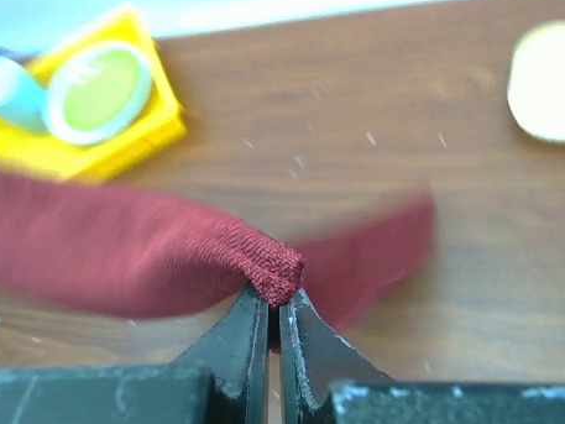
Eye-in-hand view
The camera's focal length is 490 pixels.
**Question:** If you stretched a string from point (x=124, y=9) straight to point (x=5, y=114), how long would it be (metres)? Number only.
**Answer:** 0.245

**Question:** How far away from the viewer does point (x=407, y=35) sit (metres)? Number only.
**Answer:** 0.665

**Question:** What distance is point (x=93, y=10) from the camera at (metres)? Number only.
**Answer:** 0.834

